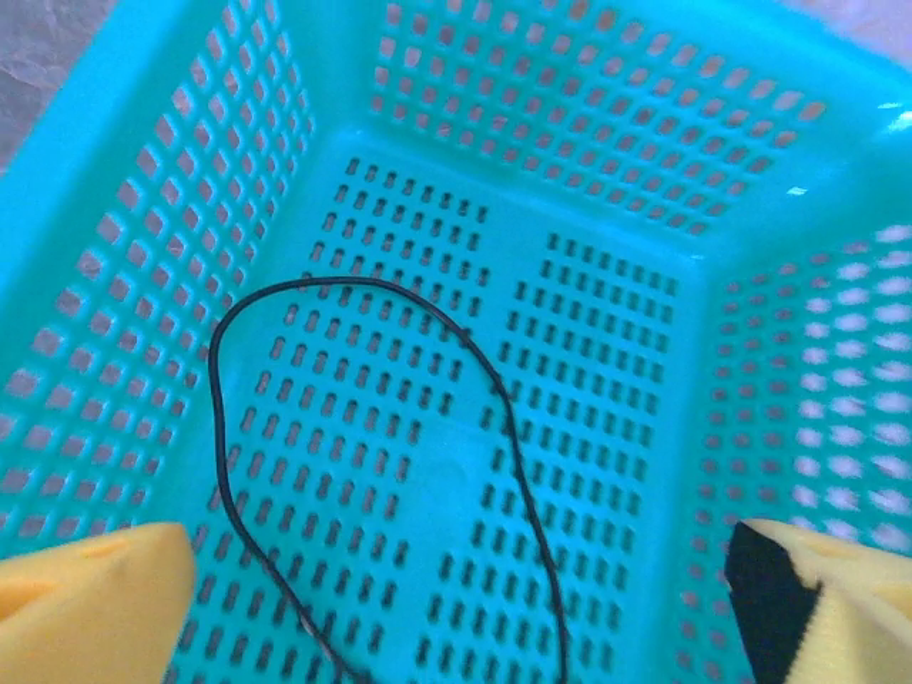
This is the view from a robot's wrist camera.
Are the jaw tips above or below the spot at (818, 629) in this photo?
In the photo, the jaw tips are above the spot at (818, 629).

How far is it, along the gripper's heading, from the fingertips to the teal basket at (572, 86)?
0.176 meters in the pointing direction.

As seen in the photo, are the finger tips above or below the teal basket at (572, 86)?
The finger tips appear below the teal basket at (572, 86) in the photo.

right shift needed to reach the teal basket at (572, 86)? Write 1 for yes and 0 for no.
1

